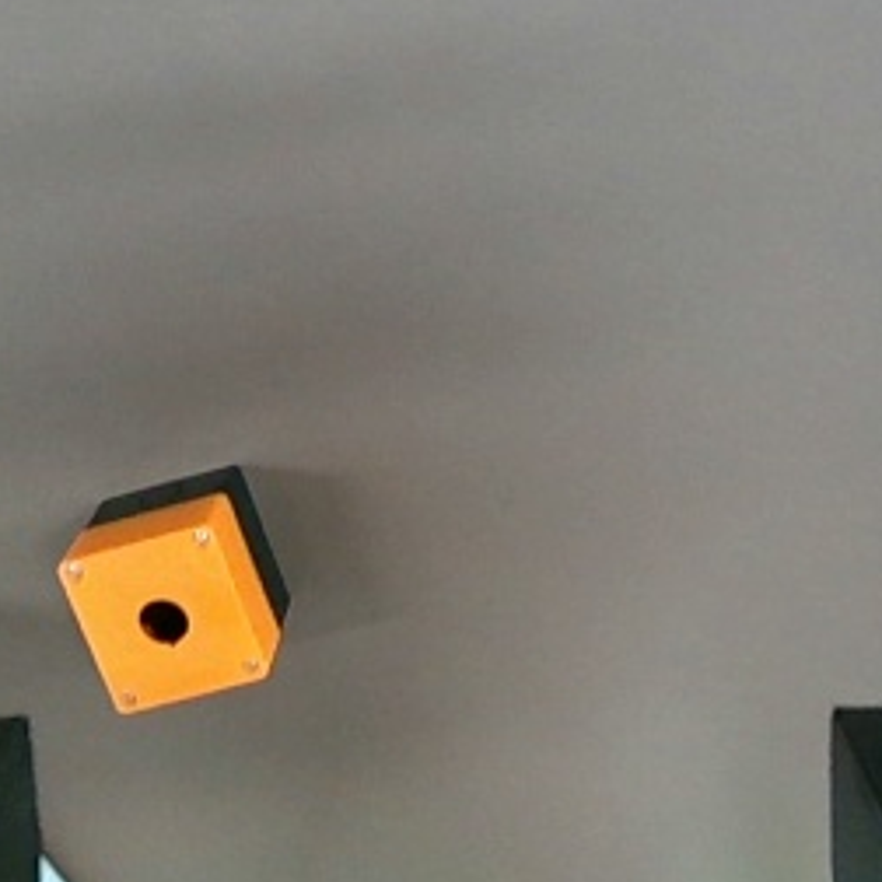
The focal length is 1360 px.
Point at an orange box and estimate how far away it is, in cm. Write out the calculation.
Pixel: (176, 589)
Edge pixels: (142, 490), (209, 692)
Span in pixels = √((209 - 142)² + (692 - 490)²) = 213 px
Physical span ≈ 9.7 cm
Depth = focal length · physical span / span in pixels = 1360 · 9.7 / 213 = 61.9 cm
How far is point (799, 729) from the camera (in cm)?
67.2
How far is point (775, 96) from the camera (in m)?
0.589
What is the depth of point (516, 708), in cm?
67.0
